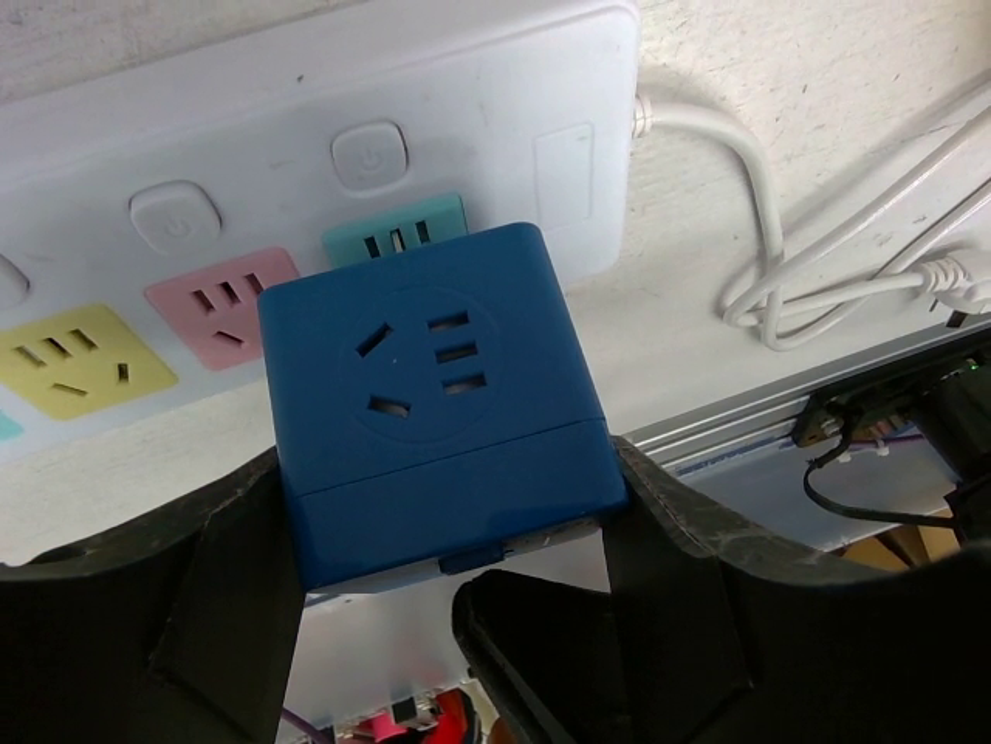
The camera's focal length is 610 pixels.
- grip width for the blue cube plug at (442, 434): 58 millimetres
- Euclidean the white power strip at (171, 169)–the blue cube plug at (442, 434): 79 millimetres
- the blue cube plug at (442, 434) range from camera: 108 millimetres
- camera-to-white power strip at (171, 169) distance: 123 millimetres
